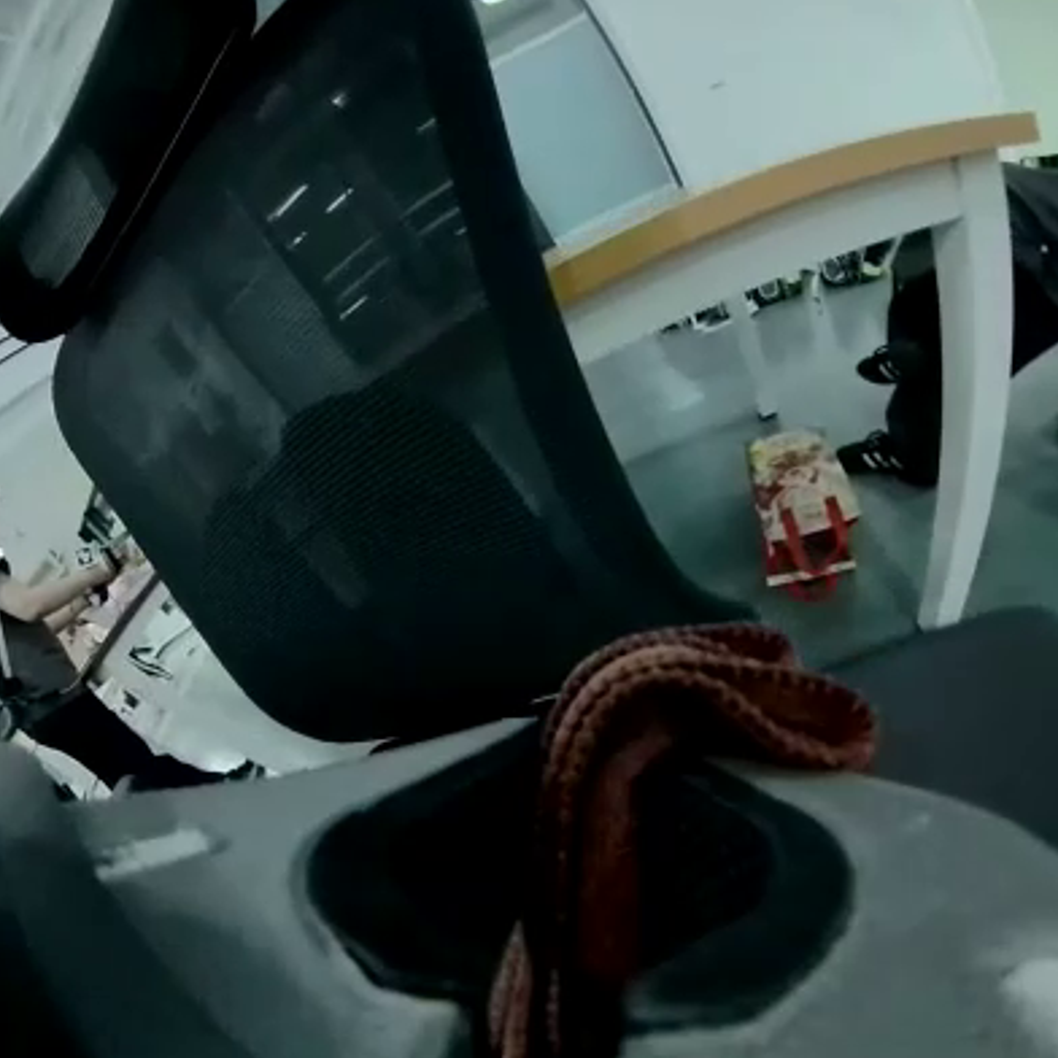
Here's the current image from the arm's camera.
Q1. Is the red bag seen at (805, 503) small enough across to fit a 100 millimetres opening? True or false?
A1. false

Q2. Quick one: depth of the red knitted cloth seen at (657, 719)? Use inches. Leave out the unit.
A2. 3.1

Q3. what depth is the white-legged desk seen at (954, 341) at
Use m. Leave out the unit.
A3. 0.295

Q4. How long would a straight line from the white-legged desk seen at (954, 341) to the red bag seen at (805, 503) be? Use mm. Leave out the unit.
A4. 517

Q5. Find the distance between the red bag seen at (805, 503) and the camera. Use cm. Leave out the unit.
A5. 78.6

